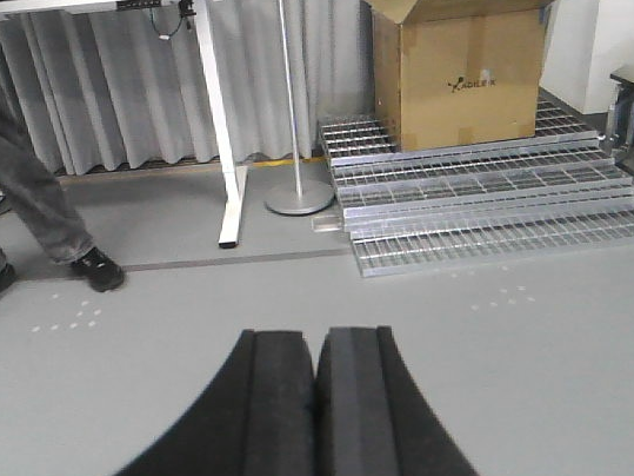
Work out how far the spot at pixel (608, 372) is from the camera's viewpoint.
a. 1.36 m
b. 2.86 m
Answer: a
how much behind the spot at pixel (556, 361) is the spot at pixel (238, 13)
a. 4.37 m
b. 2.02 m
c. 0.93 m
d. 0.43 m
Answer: c
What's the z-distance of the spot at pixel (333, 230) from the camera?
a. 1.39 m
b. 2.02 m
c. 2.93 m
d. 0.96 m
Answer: b
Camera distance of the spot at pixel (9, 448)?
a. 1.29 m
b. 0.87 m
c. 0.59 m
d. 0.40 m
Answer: a
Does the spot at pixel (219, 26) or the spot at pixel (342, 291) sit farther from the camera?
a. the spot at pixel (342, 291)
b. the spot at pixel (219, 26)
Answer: b
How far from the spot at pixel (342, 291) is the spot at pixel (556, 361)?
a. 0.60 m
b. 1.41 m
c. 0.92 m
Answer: a
